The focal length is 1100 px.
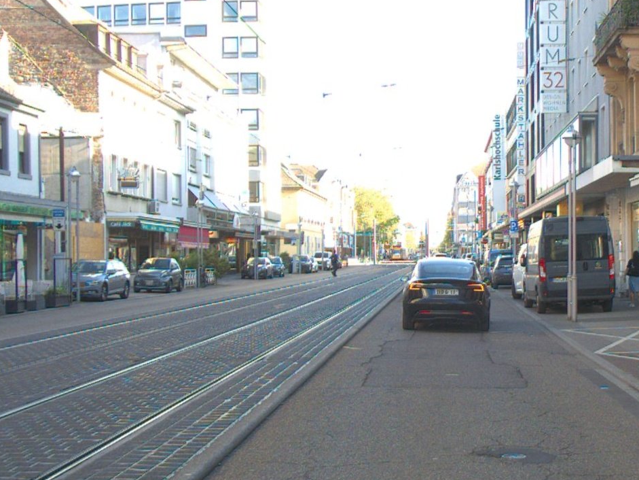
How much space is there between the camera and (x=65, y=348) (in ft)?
58.1

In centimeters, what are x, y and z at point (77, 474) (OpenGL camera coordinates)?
(-160, -149, -757)

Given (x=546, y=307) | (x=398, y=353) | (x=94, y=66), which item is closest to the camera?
(x=398, y=353)

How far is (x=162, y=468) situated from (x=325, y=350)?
8.81 metres

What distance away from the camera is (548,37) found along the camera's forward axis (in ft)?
177

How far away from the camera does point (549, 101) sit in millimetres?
53994

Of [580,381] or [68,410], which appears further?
[580,381]

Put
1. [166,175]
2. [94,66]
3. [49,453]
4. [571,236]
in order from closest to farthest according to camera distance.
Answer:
[49,453], [571,236], [94,66], [166,175]

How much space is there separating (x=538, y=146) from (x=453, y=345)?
53742 millimetres

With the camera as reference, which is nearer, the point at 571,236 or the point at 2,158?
the point at 571,236

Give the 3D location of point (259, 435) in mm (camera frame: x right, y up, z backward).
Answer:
(-502, -1579, -9441)

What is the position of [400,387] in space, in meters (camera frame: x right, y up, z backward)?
(0.93, -1.61, -12.57)

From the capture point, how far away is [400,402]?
11288 mm

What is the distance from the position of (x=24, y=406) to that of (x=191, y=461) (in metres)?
3.54

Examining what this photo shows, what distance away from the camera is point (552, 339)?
65.0 feet

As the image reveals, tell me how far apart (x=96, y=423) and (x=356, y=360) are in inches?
252

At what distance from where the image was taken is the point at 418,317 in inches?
872

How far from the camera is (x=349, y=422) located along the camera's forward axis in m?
9.99

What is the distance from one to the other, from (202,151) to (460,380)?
65.8 meters

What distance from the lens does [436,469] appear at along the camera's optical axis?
776 centimetres

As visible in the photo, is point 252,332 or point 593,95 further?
point 593,95

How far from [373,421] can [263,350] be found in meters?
6.76

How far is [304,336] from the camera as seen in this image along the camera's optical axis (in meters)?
19.8
